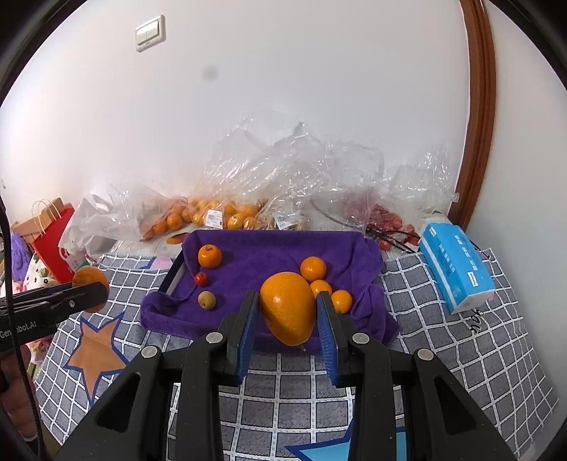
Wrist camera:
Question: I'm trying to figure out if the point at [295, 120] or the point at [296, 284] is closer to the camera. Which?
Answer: point at [296, 284]

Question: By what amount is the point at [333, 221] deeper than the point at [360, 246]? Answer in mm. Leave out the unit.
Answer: 58

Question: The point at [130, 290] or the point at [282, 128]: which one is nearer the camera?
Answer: point at [130, 290]

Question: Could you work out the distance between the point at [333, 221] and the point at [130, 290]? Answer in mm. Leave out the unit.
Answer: 423

